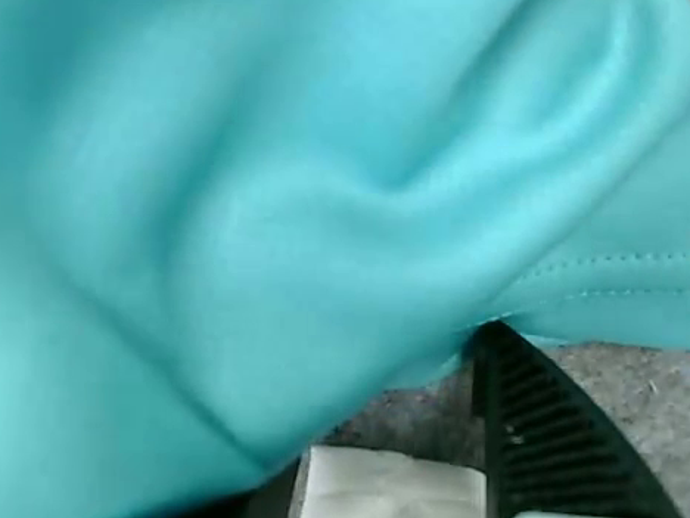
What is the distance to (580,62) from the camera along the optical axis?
0.096 metres

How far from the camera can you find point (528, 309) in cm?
11.6

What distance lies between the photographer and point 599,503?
0.084 meters

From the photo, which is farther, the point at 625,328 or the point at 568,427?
the point at 625,328

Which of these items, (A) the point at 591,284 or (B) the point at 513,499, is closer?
(B) the point at 513,499

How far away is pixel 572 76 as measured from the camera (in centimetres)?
9.5

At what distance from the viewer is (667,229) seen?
0.361 feet

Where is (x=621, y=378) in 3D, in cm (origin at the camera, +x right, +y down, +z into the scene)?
(5.5, 2.4, 13.3)

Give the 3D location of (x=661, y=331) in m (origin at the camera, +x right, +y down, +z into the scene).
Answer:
(0.057, 0.013, 0.120)

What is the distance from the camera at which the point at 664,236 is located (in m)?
0.111

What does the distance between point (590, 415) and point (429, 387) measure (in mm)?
37

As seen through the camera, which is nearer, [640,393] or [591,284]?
[591,284]

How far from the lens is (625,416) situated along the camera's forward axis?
0.448 feet

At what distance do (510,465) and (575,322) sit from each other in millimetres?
38

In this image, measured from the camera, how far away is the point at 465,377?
0.129 meters

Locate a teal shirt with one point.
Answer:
(277,137)

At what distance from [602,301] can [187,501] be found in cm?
7.5
